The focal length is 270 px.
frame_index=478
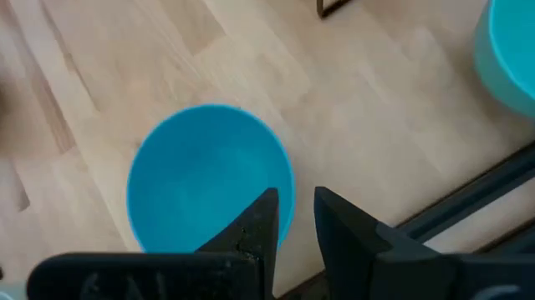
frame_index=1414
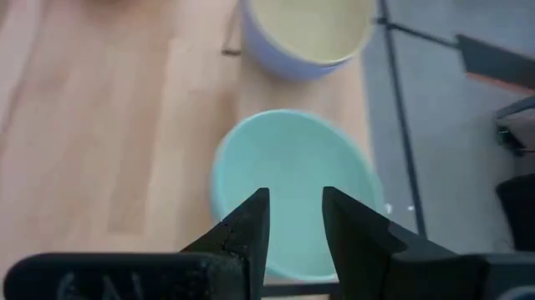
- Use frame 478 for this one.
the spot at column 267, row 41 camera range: 31 centimetres
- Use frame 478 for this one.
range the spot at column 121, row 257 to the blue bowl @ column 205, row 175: 26 centimetres
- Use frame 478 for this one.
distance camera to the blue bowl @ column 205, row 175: 29 centimetres
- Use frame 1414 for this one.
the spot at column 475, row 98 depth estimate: 218 centimetres
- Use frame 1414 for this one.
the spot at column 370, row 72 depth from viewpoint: 188 centimetres
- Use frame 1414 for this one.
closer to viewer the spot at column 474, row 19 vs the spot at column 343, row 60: the spot at column 343, row 60
